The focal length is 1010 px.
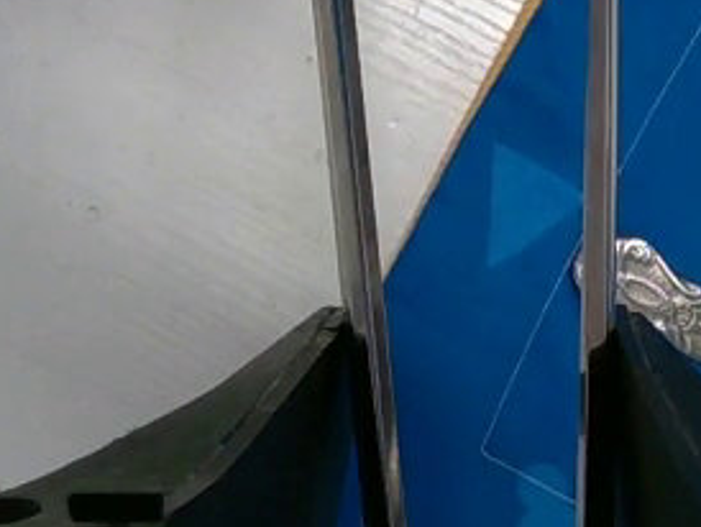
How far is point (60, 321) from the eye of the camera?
29.7cm

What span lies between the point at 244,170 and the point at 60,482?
20.3cm

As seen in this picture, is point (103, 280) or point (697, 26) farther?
point (103, 280)

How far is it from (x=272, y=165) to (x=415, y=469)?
0.096 meters

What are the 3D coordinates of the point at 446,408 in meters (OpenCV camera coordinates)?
(0.028, 0.041, 0.289)

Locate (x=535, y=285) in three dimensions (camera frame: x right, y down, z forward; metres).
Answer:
(0.053, 0.006, 0.283)

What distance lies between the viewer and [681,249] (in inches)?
10.97

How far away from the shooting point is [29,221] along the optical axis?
0.295 metres

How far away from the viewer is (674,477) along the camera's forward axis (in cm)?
8.5

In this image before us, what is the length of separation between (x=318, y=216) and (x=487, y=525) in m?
0.102

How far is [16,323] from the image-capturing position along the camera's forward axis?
0.976 ft

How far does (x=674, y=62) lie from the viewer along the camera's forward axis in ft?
0.898

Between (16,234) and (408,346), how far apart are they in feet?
0.369

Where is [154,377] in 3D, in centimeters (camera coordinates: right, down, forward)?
(-5.4, 3.2, 29.6)

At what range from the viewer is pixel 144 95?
0.948 ft

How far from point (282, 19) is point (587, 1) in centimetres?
8.5

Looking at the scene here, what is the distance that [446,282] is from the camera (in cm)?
28.5

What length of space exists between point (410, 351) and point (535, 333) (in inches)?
1.42

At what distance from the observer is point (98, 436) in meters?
0.299
